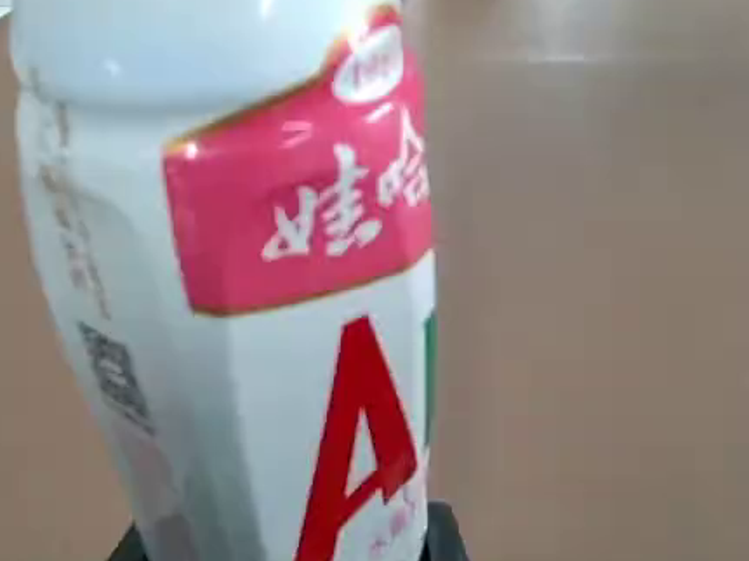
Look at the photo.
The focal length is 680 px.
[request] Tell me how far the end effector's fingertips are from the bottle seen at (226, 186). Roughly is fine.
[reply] 0.11 m
